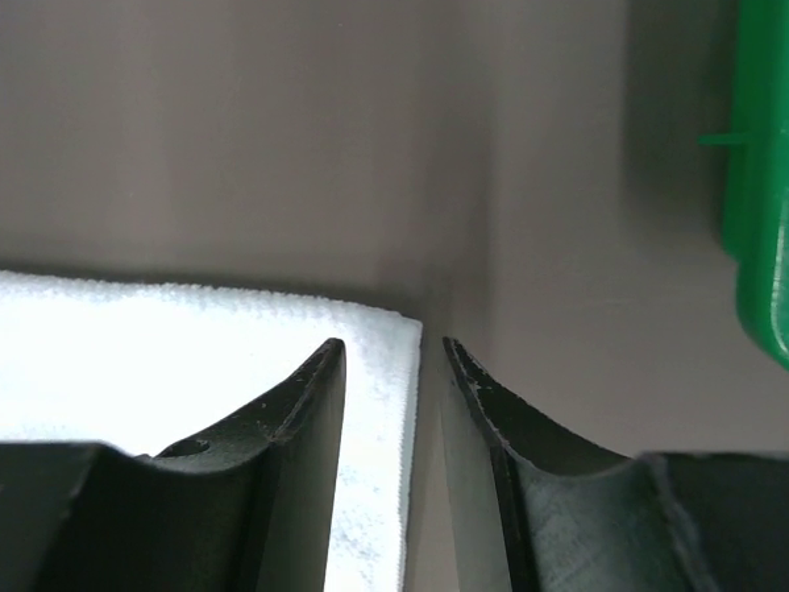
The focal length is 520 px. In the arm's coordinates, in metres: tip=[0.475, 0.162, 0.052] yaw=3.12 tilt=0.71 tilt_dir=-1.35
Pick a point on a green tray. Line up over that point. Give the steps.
Green tray: at (775, 212)
Spot straight below the gripper: (411, 321)
Error right in the image ≈ 0.083 m
Error up in the image ≈ 0.043 m
Image right, in the arm's axes = (cos(yaw), sin(yaw)) = (cos(3.12), sin(3.12)) = (-1.000, 0.022)
Image up, in the arm's axes = (-sin(yaw), cos(yaw)) = (-0.022, -1.000)
Move = error right × image right + error up × image up = 0.083 × (-1.000, 0.022) + 0.043 × (-0.022, -1.000) = (-0.084, -0.041) m
New position = tip + move = (0.475, 0.162) + (-0.084, -0.041) = (0.391, 0.121) m
Distance to move = √((-0.084)² + (-0.041)²) = 0.093 m
Lined up before the move (within 0.02 m)? 0.093 ≥ 0.02, so no
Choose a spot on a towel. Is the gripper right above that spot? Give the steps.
Towel: at (131, 367)
Spot straight below the gripper: (411, 321)
Error right in the image ≈ -0.114 m
Error up in the image ≈ -0.025 m
Image right, in the arm's axes = (cos(yaw), sin(yaw)) = (cos(3.12), sin(3.12)) = (-1.000, 0.022)
Image up, in the arm's axes = (-sin(yaw), cos(yaw)) = (-0.022, -1.000)
Move = error right × image right + error up × image up = -0.114 × (-1.000, 0.022) + (-0.025) × (-0.022, -1.000) = (0.115, 0.022) m
New position = tip + move = (0.475, 0.162) + (0.115, 0.022) = (0.590, 0.184) m
Distance to move = √(0.115² + 0.022²) = 0.117 m
Lined up (within 0.02 m)? 0.117 ≥ 0.02, so no
